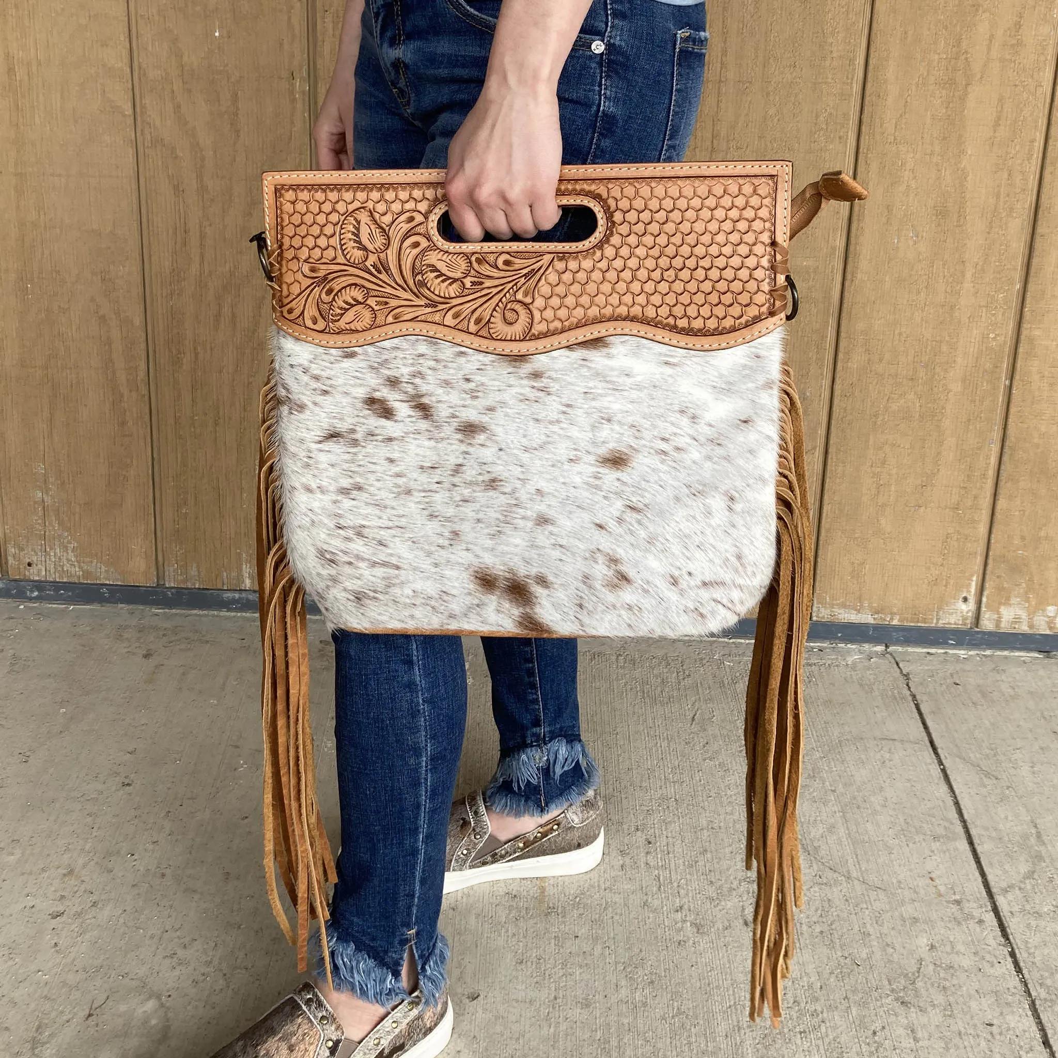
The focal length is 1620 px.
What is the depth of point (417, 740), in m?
1.239
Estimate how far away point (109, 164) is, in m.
1.873
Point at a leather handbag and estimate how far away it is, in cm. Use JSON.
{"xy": [534, 453], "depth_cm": 114.9}
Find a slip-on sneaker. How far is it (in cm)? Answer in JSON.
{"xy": [525, 850], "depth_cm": 151.4}
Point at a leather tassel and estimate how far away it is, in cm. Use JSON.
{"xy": [777, 718], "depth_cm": 122.7}
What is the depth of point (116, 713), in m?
1.790
